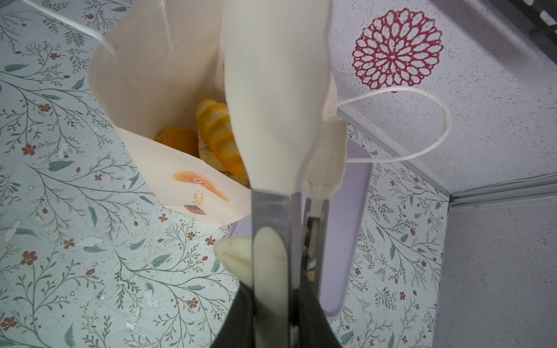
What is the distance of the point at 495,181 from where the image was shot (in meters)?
0.534

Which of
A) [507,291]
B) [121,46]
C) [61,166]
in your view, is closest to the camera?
[121,46]

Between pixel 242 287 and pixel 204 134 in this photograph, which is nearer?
pixel 242 287

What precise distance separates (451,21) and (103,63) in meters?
0.511

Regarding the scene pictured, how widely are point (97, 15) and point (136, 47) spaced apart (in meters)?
0.433

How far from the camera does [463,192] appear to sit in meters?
0.601

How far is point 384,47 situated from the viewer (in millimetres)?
422

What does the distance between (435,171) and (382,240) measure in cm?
30.8

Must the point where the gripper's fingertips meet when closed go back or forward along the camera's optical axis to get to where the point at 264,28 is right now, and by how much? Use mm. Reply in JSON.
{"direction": "back", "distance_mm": 44}

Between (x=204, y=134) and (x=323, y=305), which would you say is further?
(x=323, y=305)

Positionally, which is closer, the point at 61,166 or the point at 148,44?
the point at 148,44

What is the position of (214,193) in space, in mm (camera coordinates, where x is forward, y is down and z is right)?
(205, 23, -65)

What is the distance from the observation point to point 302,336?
0.066 meters

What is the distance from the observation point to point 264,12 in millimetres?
49

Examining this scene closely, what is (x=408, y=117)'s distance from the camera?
0.515 meters

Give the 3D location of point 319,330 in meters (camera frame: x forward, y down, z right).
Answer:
(0.060, 0.047, 0.013)

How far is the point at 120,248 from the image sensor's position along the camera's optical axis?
0.324 meters

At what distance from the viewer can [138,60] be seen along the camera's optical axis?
172 millimetres

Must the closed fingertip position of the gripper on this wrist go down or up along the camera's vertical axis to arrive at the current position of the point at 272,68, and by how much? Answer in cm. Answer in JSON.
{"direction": "up", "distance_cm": 7.6}

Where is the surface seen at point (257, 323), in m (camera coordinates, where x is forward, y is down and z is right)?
(0.071, 0.053, -0.007)

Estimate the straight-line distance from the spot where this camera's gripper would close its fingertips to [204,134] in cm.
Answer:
20.3

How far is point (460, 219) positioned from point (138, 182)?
86.4 cm

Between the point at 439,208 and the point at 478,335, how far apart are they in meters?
0.278

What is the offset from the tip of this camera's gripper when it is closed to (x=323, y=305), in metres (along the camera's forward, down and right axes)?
(0.298, 0.206, 0.096)

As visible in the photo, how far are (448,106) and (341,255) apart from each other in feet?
1.330

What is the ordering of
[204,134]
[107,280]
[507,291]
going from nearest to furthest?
1. [204,134]
2. [107,280]
3. [507,291]

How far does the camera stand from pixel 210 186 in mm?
190
